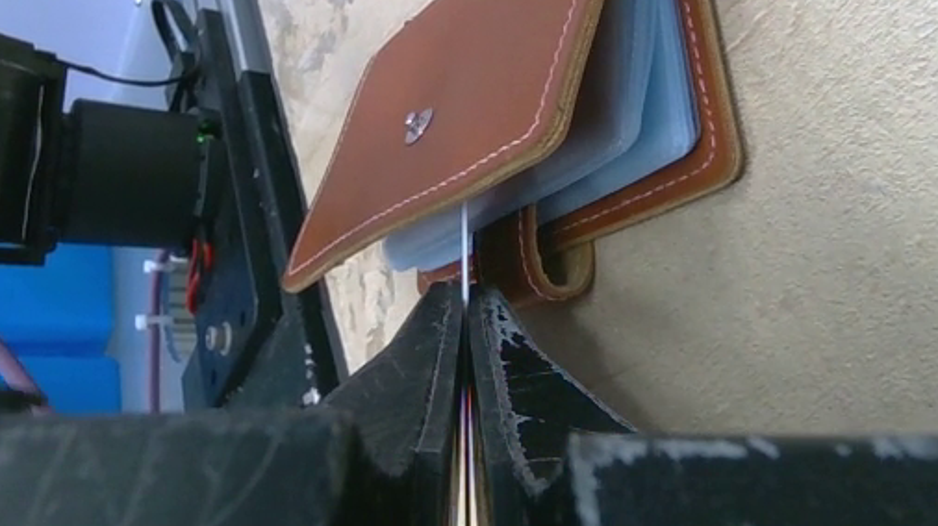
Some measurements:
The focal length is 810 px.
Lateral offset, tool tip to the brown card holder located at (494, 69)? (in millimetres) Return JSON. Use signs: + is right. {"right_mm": 5}
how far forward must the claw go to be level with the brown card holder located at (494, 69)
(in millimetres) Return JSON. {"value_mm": 26}
